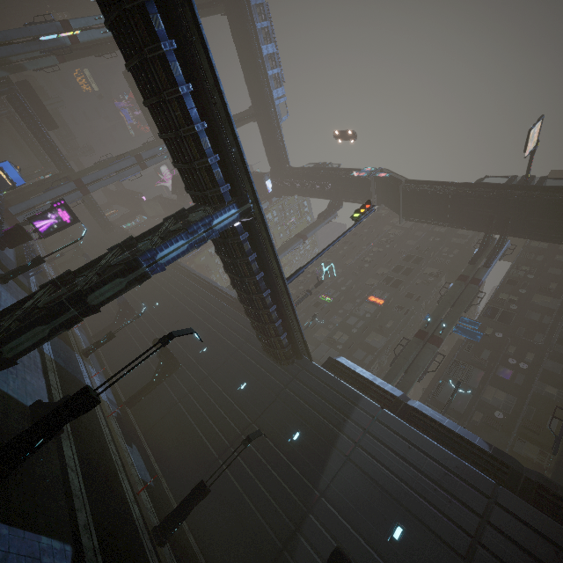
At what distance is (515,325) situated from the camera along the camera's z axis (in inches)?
1228

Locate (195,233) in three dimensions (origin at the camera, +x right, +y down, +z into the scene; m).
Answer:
(-3.96, -2.21, 12.98)

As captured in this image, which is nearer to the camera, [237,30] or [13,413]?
[13,413]

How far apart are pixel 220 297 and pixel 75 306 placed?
21.2 metres

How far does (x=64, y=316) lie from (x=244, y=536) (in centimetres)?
1382

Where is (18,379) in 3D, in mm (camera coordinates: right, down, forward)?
(-10142, 3776, 10836)

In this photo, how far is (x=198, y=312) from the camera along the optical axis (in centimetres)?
2975

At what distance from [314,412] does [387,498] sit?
575 cm

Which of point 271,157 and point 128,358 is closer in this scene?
point 128,358

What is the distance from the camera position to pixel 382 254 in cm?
4525

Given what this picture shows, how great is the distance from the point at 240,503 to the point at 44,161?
296 feet

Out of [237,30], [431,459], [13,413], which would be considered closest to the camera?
[13,413]

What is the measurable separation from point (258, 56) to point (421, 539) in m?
57.7

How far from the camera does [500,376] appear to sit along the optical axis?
27516mm

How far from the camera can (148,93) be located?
11.5 m

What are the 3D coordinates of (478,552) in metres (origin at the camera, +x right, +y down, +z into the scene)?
(8.22, 11.31, 11.77)

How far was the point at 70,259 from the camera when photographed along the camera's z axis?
51844 mm

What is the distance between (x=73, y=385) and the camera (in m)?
15.4

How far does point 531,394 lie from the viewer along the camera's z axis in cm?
2527

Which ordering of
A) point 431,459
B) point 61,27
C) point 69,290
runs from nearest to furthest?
1. point 69,290
2. point 431,459
3. point 61,27

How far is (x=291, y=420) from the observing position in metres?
18.4

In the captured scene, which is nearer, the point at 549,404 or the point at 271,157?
the point at 549,404

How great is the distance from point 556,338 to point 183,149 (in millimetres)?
37465
